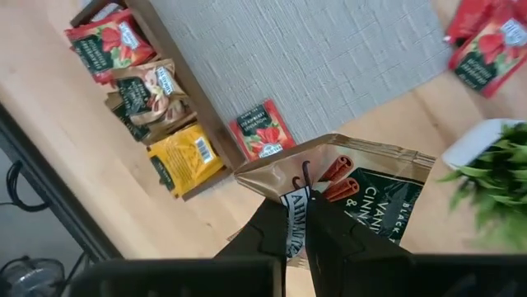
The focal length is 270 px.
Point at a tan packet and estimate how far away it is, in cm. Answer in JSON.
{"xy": [149, 87], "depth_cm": 29.9}
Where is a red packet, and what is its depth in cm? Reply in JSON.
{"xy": [258, 128], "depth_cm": 34.2}
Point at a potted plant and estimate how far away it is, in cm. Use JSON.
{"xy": [491, 176], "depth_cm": 21.7}
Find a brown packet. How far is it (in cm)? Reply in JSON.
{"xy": [368, 176], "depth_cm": 9.8}
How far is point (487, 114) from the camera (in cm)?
29.6
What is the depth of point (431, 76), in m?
0.298
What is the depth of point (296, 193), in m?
0.092
